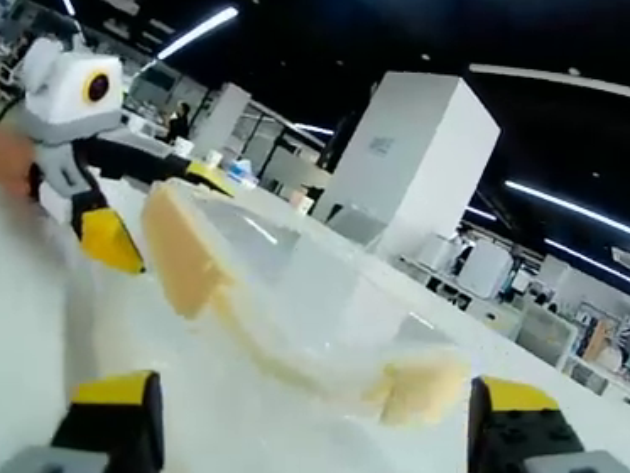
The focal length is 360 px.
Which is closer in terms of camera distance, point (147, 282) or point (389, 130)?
point (147, 282)

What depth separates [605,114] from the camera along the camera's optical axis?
7.537ft

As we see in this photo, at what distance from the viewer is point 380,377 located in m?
0.108

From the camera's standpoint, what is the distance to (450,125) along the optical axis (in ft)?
10.278

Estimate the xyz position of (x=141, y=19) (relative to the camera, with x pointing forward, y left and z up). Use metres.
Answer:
(4.930, 3.131, 3.865)

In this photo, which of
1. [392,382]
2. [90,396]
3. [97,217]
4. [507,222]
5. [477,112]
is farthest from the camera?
[507,222]

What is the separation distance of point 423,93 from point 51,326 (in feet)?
12.113

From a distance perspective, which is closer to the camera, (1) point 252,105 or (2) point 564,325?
(2) point 564,325

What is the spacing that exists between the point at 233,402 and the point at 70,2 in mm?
8026

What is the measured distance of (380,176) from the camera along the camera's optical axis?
3.365 metres

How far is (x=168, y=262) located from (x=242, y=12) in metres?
4.892

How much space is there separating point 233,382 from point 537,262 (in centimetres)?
646.1

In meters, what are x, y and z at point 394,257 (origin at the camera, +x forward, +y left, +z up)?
(3.167, -0.720, -0.193)

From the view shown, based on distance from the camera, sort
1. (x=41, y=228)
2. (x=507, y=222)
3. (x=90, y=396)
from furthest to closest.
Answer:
(x=507, y=222), (x=41, y=228), (x=90, y=396)

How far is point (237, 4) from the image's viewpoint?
12.327ft

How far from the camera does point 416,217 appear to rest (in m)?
3.249

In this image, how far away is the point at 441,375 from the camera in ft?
0.421

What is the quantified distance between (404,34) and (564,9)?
171.9cm

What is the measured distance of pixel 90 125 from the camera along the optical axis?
9.03 inches

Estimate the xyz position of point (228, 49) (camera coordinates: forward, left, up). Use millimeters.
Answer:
(5098, 1408, 3033)

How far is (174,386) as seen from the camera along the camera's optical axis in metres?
0.160

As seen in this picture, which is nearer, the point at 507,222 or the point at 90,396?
the point at 90,396

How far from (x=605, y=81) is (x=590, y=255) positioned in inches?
169.04
